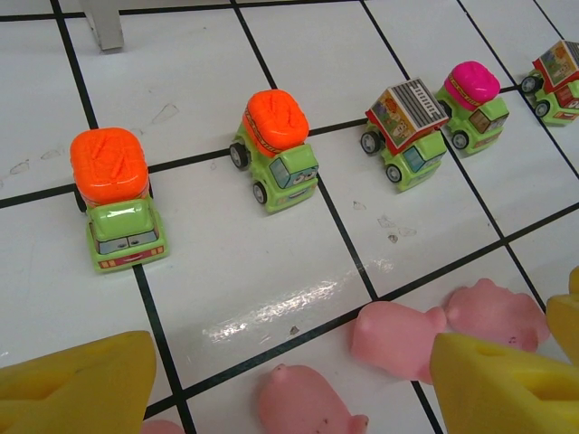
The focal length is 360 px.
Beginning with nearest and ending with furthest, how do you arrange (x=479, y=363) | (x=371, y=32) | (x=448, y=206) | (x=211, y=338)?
1. (x=479, y=363)
2. (x=211, y=338)
3. (x=448, y=206)
4. (x=371, y=32)

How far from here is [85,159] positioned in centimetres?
12.8

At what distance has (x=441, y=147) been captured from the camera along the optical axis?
19.1 cm

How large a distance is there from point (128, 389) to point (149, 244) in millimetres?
72

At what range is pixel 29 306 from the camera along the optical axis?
13.8 cm

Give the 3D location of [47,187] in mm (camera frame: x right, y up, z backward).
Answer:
(-105, 14, -155)

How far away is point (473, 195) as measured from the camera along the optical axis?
224 millimetres

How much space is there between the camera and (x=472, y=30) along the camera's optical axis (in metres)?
0.29

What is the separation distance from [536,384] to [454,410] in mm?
19

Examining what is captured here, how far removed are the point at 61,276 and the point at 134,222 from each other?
0.04 m

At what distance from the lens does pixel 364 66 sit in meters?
0.24

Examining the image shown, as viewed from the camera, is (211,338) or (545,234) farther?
(545,234)

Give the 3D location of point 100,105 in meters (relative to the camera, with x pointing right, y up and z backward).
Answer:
(-0.093, 0.057, -0.176)

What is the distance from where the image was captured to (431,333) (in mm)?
153

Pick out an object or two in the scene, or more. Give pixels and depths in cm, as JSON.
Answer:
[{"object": "magenta-top truck", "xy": [472, 99], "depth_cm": 21.5}, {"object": "box-back truck", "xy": [407, 127], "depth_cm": 18.3}, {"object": "orange-top truck", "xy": [276, 149], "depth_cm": 16.0}]

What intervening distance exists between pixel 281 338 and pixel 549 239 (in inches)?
7.45

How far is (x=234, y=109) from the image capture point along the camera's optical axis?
19.7 centimetres
